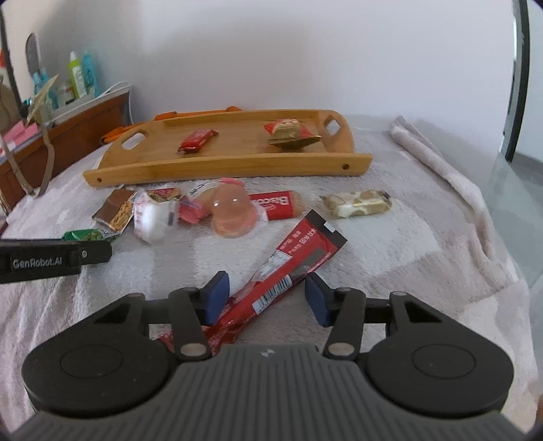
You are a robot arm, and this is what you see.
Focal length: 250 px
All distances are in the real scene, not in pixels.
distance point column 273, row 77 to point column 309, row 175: 35.7 cm.
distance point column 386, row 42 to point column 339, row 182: 35.8 cm.
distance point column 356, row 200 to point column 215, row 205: 12.3 cm.
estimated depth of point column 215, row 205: 20.3 cm.
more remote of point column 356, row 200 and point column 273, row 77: Point column 273, row 77.
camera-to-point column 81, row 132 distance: 53.2 cm.
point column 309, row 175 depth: 28.0 cm.
